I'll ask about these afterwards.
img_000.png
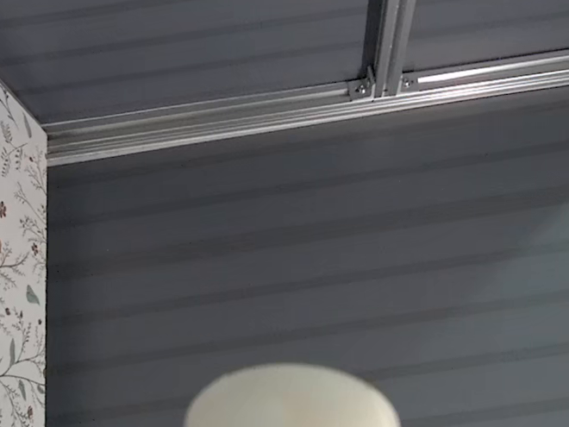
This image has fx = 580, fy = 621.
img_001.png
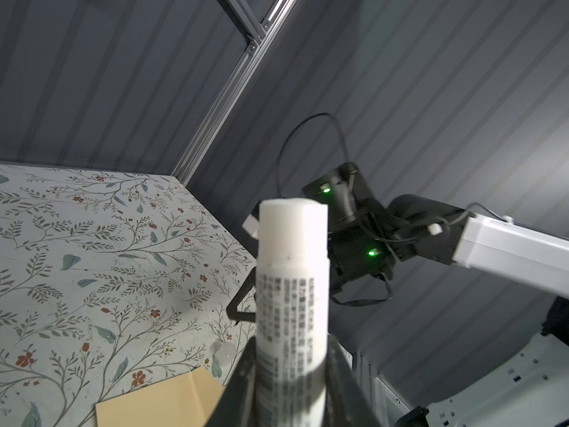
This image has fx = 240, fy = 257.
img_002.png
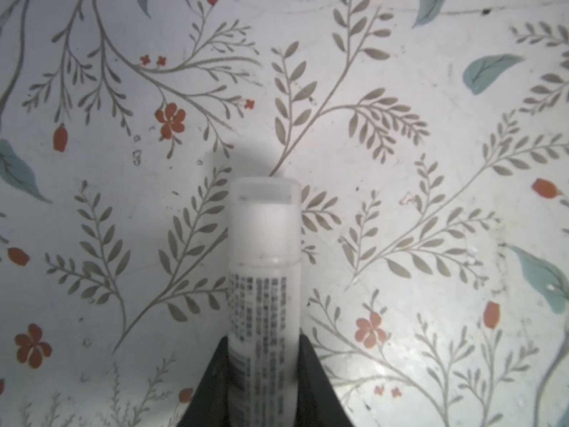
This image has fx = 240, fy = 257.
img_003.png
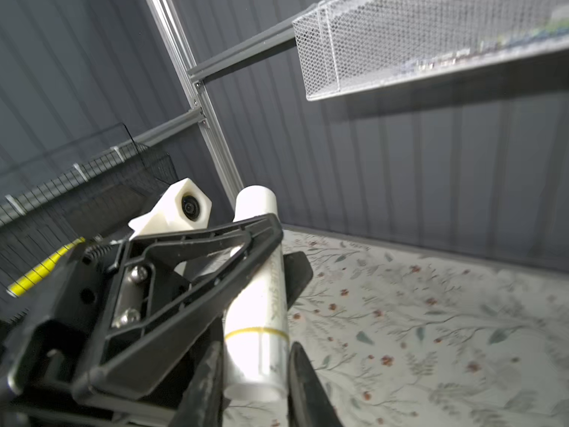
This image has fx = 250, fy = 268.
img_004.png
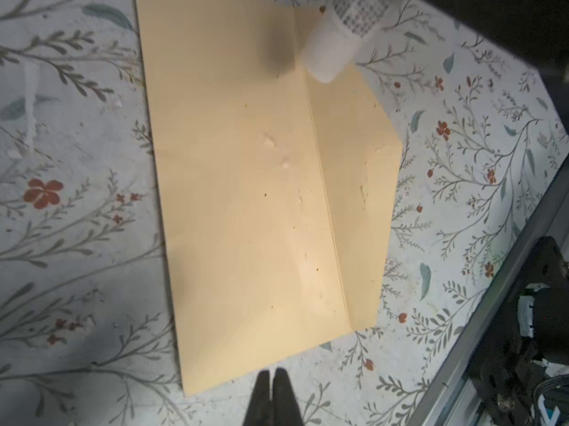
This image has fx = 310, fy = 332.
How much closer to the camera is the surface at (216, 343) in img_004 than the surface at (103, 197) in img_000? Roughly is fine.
626 millimetres.
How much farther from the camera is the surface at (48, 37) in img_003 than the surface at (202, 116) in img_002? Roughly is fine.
360 millimetres.
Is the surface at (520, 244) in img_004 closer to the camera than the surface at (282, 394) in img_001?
No.
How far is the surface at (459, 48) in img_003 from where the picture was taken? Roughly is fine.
307 millimetres.
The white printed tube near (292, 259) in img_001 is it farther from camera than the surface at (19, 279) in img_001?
No.
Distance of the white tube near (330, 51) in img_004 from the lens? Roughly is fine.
145 millimetres.
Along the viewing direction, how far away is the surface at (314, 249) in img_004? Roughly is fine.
200 millimetres.
